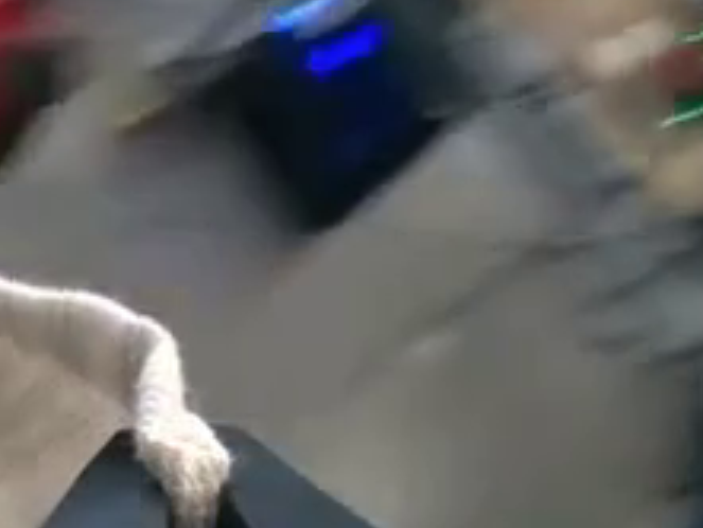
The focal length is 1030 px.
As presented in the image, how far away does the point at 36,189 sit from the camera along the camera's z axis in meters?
2.06

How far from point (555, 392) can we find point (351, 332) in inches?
37.89

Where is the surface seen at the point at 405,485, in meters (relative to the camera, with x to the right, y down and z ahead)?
(0.113, 0.513, 2.473)

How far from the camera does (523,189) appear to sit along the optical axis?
4.02 metres

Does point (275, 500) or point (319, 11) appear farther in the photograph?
point (319, 11)

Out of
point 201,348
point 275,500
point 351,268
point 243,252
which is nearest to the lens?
point 275,500

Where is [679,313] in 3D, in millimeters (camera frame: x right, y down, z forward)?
(1111, 181, 4028)

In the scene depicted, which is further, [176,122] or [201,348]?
[176,122]

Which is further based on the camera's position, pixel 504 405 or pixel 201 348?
pixel 504 405

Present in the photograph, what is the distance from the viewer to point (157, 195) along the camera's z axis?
238.7 centimetres

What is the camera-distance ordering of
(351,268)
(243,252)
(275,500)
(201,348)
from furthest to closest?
(351,268) → (243,252) → (201,348) → (275,500)

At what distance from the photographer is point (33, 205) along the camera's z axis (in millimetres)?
2018

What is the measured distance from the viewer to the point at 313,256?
2766 mm

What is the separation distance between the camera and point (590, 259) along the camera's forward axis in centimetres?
418.9

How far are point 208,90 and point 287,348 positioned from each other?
794 mm

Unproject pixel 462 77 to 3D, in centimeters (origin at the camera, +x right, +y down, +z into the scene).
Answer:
(24.1, -43.4, 257.2)

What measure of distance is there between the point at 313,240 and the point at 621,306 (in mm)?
1736

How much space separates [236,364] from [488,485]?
858 mm

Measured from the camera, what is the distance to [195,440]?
0.314ft

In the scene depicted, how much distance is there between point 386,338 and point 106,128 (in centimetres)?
93.3

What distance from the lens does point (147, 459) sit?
0.09 m

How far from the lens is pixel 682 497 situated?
3.62 metres

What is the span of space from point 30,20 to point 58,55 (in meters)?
0.07
